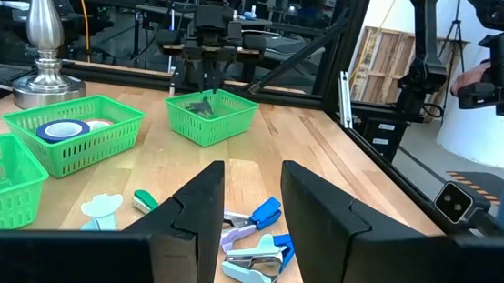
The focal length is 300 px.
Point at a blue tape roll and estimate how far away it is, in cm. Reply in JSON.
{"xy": [56, 131], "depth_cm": 39.7}
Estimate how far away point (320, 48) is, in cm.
76.1
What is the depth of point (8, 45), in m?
3.076
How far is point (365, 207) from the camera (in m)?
0.070
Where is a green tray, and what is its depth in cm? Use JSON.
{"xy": [65, 156], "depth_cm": 36.7}
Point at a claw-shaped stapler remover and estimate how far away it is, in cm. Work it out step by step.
Pixel: (273, 252)
Endpoints: (226, 258), (291, 258)
Size in pixels = 291 - 226 = 65 px
Actual size ≈ 6.7 cm
Depth = focal length * actual size / size in pixels = 300 * 6.7 / 65 = 30.9 cm
